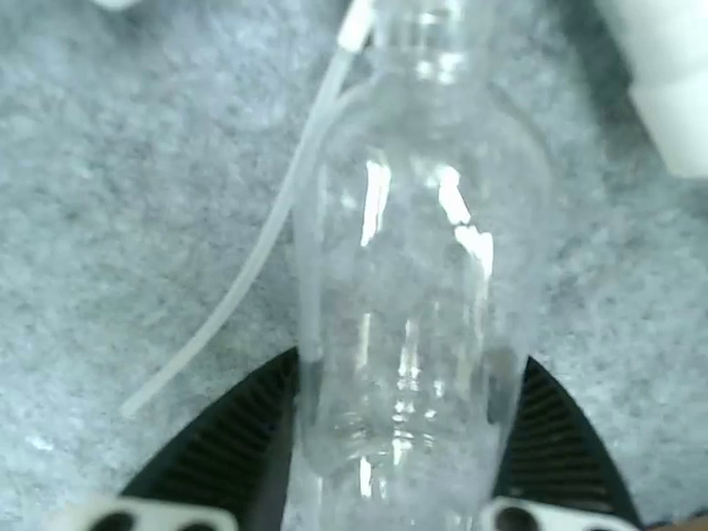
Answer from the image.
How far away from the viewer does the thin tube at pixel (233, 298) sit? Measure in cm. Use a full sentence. The thin tube at pixel (233, 298) is at a depth of 12 centimetres.
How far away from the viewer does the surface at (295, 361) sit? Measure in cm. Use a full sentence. The surface at (295, 361) is at a depth of 12 centimetres.
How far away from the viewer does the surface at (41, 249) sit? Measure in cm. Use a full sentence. The surface at (41, 249) is at a depth of 11 centimetres.
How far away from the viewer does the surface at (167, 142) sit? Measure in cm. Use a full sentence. The surface at (167, 142) is at a depth of 10 centimetres.
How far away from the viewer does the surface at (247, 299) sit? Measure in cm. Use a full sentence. The surface at (247, 299) is at a depth of 12 centimetres.
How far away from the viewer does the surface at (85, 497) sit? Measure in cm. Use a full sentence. The surface at (85, 497) is at a depth of 15 centimetres.
